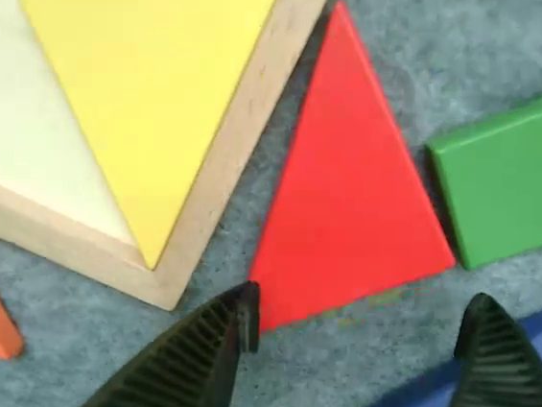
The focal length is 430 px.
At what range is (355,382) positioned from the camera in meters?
0.136

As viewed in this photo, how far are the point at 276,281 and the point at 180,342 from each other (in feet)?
0.104

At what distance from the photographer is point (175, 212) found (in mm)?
109

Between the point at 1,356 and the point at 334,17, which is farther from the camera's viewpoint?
the point at 1,356

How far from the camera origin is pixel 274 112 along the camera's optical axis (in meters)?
0.108

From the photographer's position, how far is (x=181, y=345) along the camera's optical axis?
9.4cm

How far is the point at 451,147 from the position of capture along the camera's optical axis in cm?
9.8

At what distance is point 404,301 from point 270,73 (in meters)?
0.075

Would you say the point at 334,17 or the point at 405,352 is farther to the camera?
the point at 405,352

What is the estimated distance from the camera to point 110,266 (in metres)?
0.116

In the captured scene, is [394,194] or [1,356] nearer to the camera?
[394,194]

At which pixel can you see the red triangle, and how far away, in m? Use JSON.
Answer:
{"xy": [348, 193], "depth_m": 0.105}

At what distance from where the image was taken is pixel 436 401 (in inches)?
4.91

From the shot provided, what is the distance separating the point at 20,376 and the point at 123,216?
0.071 m

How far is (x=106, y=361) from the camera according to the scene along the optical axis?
0.138m

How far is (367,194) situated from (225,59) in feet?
0.148

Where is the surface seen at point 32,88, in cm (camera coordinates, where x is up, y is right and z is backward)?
(2.8, -5.8, -10.7)

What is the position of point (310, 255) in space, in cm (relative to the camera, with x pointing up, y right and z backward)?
(-1.4, 1.0, -11.2)
